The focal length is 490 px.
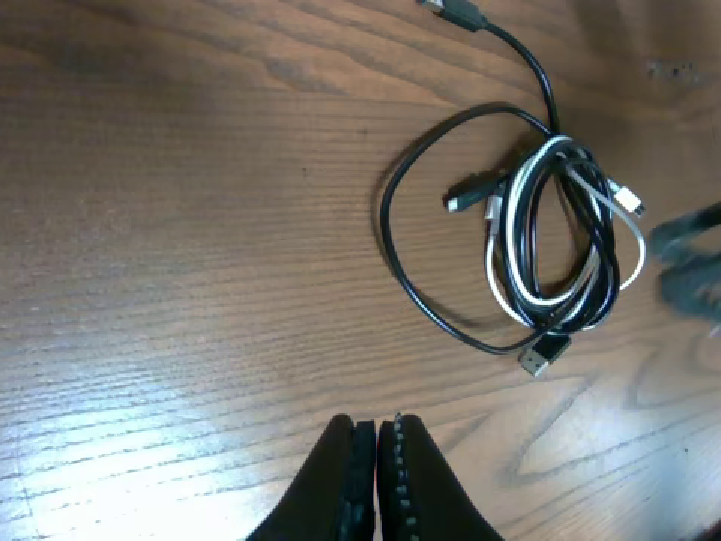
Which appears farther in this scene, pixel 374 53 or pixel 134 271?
pixel 374 53

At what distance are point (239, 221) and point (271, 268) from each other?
0.97 inches

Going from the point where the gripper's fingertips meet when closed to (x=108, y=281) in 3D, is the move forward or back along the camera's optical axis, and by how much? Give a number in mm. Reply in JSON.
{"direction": "forward", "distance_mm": 90}

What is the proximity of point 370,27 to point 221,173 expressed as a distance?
106 mm

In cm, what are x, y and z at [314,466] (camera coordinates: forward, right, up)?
(7.2, -0.7, -2.9)

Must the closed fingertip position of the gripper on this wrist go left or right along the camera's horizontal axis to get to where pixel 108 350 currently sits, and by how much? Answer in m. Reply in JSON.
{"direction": "left", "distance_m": 0.097}

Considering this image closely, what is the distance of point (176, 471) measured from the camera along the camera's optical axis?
0.201m

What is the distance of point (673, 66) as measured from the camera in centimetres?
38.8

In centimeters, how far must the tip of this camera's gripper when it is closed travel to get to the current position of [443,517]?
3.8

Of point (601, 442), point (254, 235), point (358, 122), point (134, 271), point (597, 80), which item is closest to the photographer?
point (134, 271)

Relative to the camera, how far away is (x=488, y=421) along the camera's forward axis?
11.61 inches

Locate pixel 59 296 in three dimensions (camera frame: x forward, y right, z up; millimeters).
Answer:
(177, -108, -9)

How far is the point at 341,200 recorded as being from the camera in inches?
9.26

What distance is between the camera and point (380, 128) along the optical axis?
0.802 ft

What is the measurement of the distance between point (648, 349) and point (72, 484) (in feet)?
1.303

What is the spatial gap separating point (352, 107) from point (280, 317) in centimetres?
10.6

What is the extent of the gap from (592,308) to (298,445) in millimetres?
208

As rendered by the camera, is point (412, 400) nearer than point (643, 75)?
Yes

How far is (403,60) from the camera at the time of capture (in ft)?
0.819

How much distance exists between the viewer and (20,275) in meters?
0.171

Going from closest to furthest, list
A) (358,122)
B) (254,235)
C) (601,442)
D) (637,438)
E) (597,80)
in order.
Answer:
(254,235), (358,122), (597,80), (601,442), (637,438)

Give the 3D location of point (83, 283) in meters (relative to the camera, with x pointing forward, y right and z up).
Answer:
(0.181, -0.101, -0.005)

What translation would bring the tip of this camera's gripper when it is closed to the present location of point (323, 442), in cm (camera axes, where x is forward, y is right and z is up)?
(-1.5, -0.8, 0.6)

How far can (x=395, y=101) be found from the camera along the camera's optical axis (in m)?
0.248

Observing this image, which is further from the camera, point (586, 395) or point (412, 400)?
point (586, 395)

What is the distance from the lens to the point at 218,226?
8.09 inches

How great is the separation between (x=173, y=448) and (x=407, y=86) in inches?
7.97
